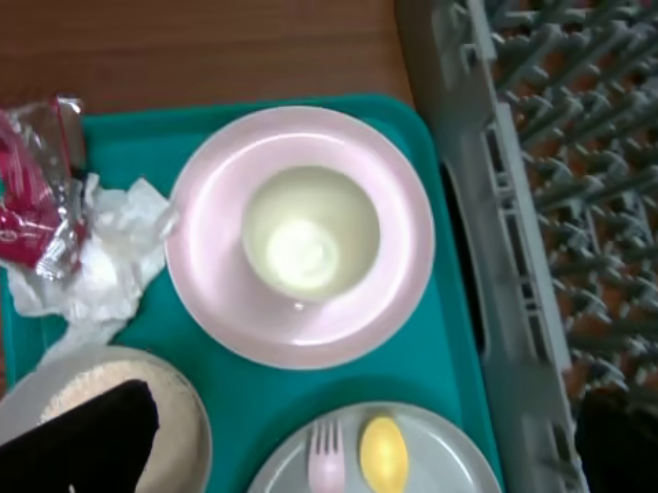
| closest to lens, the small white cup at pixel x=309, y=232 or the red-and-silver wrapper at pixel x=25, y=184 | The red-and-silver wrapper. |
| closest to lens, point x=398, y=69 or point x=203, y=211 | Point x=203, y=211. |
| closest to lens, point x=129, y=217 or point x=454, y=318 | Point x=129, y=217. |
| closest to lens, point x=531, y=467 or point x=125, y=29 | Point x=531, y=467. |
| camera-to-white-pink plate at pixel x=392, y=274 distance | 33 cm. |
